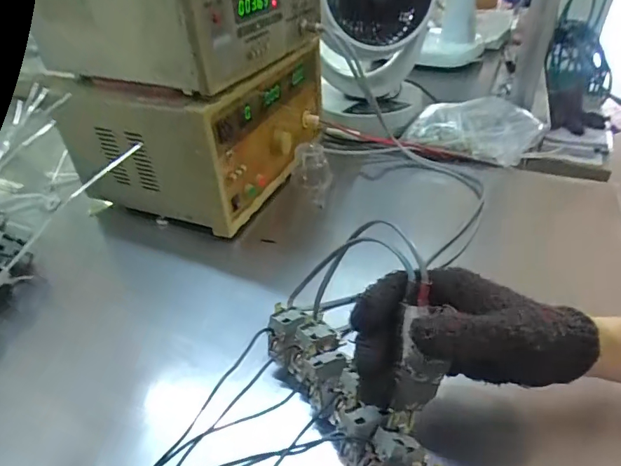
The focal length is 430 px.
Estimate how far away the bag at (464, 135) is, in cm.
71.3
